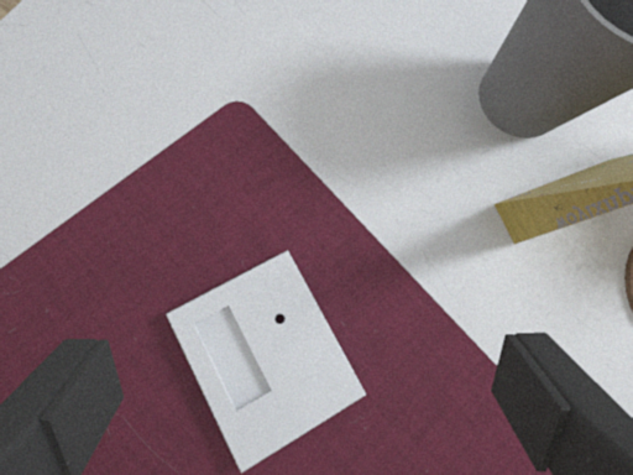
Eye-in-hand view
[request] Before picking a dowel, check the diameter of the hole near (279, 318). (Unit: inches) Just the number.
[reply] 0.2
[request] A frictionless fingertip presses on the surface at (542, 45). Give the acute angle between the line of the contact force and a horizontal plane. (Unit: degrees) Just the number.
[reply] 7
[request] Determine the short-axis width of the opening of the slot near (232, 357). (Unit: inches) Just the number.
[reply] 0.8
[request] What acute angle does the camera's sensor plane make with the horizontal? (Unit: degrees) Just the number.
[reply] 14
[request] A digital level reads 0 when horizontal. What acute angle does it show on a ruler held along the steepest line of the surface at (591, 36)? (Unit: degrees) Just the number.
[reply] 82
